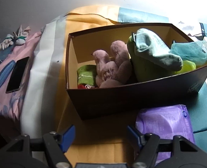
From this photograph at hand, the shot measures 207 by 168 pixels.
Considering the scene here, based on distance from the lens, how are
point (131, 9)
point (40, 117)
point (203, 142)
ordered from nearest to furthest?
point (203, 142), point (40, 117), point (131, 9)

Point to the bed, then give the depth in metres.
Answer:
[94,147], 0.241 metres

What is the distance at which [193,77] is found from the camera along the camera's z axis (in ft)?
0.727

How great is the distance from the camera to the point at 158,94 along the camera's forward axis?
23.3 centimetres

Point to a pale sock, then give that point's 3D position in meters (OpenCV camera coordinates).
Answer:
(156, 52), at (0.086, -0.053, 0.200)

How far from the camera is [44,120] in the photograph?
317 mm

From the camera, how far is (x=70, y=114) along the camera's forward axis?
29.2 centimetres

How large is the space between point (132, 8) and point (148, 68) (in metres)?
0.446

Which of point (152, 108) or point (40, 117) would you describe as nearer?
point (152, 108)

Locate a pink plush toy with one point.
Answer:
[112, 70]

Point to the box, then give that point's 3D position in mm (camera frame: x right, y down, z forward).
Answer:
[140, 99], at (68, 28, 235)

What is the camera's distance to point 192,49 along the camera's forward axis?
0.222 metres

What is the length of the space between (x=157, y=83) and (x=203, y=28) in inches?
22.16

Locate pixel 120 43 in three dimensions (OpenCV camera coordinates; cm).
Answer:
(4.0, -9.5, 29.8)

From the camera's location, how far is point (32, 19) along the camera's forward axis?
574 millimetres

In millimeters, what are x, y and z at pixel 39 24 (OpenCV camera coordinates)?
(-343, -333, 601)

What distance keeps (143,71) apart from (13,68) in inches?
20.09

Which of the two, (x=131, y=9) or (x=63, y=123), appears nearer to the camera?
(x=63, y=123)

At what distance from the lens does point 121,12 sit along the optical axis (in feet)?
1.692

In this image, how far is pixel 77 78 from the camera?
1.150 feet

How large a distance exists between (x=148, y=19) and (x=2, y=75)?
658 mm
